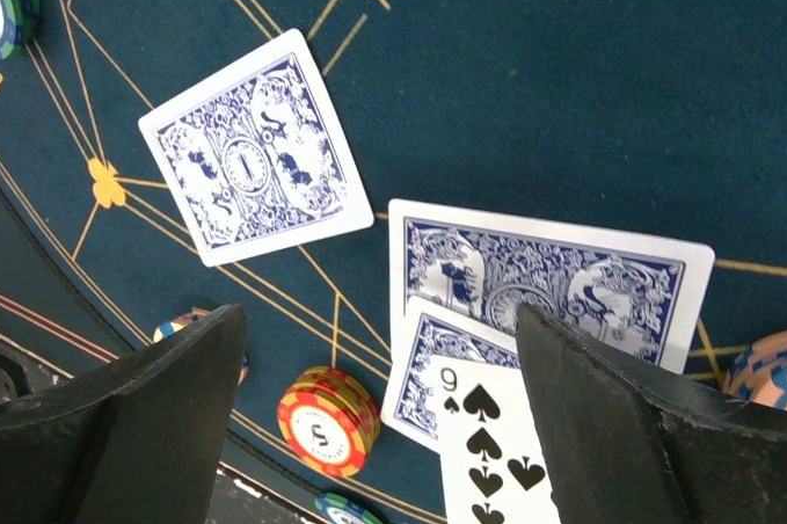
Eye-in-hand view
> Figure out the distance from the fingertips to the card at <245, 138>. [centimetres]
approx. 8.5 centimetres
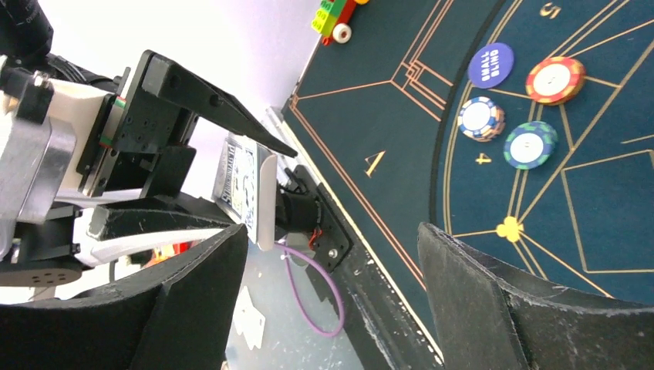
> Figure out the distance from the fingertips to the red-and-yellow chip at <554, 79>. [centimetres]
approx. 26.8 centimetres
